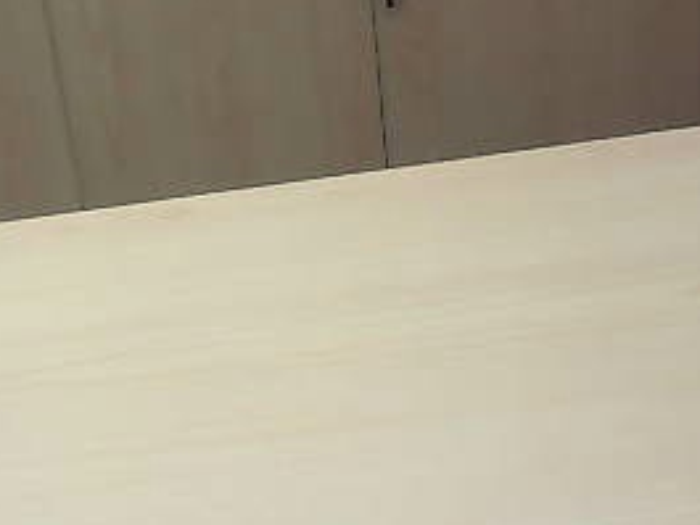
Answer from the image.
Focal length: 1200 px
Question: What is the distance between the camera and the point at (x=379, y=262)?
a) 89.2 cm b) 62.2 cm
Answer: b

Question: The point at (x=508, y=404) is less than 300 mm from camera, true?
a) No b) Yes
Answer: a

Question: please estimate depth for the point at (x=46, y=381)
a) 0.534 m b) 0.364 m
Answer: a

